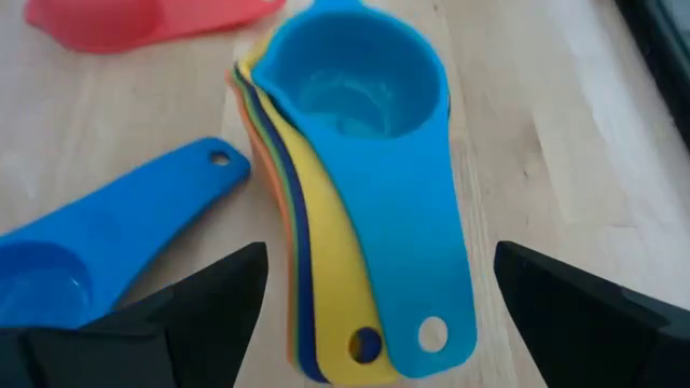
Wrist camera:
### how far the surface at (274, 60) from the surface at (429, 19)
Report lengths in mm. Leave out the unit.
166

### How far off is the light blue cup seen at (361, 97) from whoever took this picture in mm? Leave out the unit.
143

### Work out how far the surface at (156, 233) is from the camera's viewpoint. Report lengths in mm. Leave out the unit.
133

### please estimate depth for the surface at (571, 236)
Report lengths in mm. Leave out the unit.
188

### The surface at (44, 300) or the surface at (429, 19), farther from camera?
surface at (429, 19)

